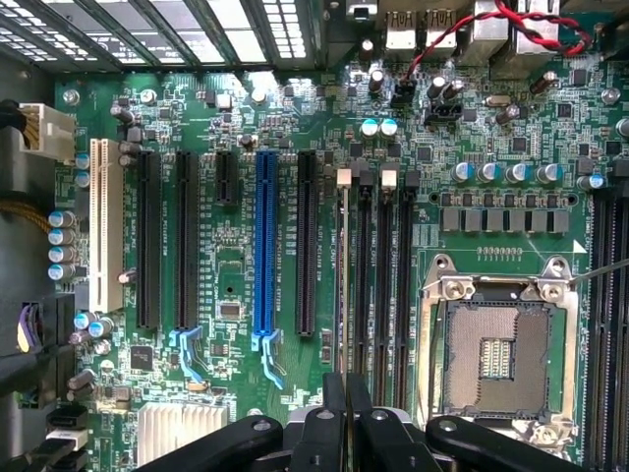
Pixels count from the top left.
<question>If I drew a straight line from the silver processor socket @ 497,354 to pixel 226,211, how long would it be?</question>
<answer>about 0.154 metres</answer>
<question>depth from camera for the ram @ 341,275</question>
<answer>about 0.194 metres</answer>
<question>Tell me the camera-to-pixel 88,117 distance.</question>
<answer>about 0.202 metres</answer>
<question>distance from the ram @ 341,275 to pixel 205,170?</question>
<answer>about 0.088 metres</answer>
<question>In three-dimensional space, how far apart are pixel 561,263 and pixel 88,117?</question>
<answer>about 0.253 metres</answer>
